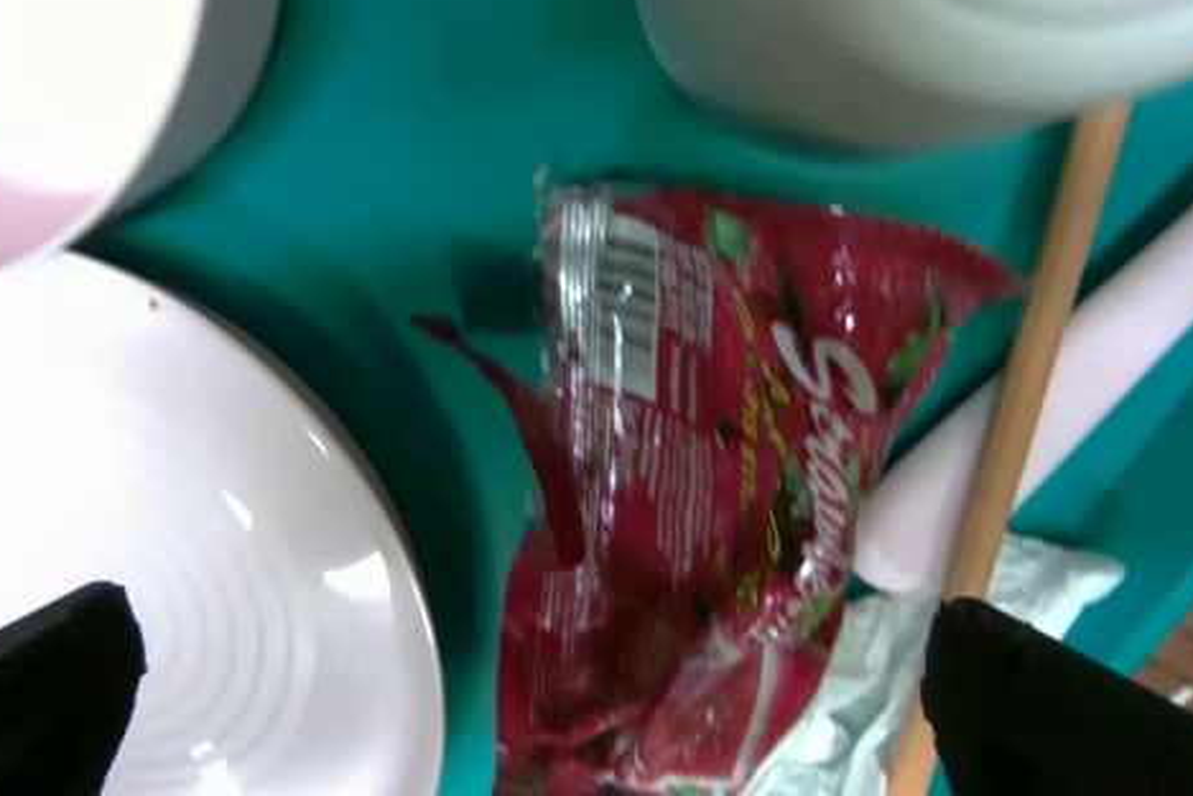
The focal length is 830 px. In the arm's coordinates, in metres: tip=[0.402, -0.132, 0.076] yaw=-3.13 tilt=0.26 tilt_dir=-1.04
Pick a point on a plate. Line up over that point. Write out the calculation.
Plate: at (8, 437)
Spot straight below the gripper: (574, 444)
Gap right in the image: about -0.131 m
Gap up in the image: about -0.012 m
Image right, in the arm's axes = (cos(yaw), sin(yaw)) = (cos(-3.13), sin(-3.13)) = (-1.000, -0.012)
Image up, in the arm's axes = (-sin(yaw), cos(yaw)) = (0.012, -1.000)
Move = gap right * image right + gap up * image up = -0.131 * (-1.000, -0.012) + (-0.012) * (0.012, -1.000) = (0.131, 0.014) m
Target = tip + move = (0.402, -0.132) + (0.131, 0.014) = (0.533, -0.118) m
Distance to move = sqrt(0.131^2 + 0.014^2) = 0.132 m
Lined up already (within 0.02 m)? 0.132 >= 0.02, so no
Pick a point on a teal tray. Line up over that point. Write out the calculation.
Teal tray: at (462, 72)
Spot straight below the gripper: (574, 444)
Gap right in the image: about -0.023 m
Gap up in the image: about 0.067 m
Image right, in the arm's axes = (cos(yaw), sin(yaw)) = (cos(-3.13), sin(-3.13)) = (-1.000, -0.012)
Image up, in the arm's axes = (-sin(yaw), cos(yaw)) = (0.012, -1.000)
Move = gap right * image right + gap up * image up = -0.023 * (-1.000, -0.012) + 0.067 * (0.012, -1.000) = (0.024, -0.067) m
Target = tip + move = (0.402, -0.132) + (0.024, -0.067) = (0.426, -0.199) m
Distance to move = sqrt(0.024^2 + (-0.067)^2) = 0.071 m
Lined up already (within 0.02 m)? 0.071 >= 0.02, so no
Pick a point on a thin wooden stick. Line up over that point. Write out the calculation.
Thin wooden stick: at (1102, 128)
Spot straight below the gripper: (574, 444)
Gap right in the image: about 0.084 m
Gap up in the image: about 0.058 m
Image right, in the arm's axes = (cos(yaw), sin(yaw)) = (cos(-3.13), sin(-3.13)) = (-1.000, -0.012)
Image up, in the arm's axes = (-sin(yaw), cos(yaw)) = (0.012, -1.000)
Move = gap right * image right + gap up * image up = 0.084 * (-1.000, -0.012) + 0.058 * (0.012, -1.000) = (-0.083, -0.059) m
Target = tip + move = (0.402, -0.132) + (-0.083, -0.059) = (0.319, -0.191) m
Distance to move = sqrt((-0.083)^2 + (-0.059)^2) = 0.102 m
Lined up already (within 0.02 m)? 0.102 >= 0.02, so no
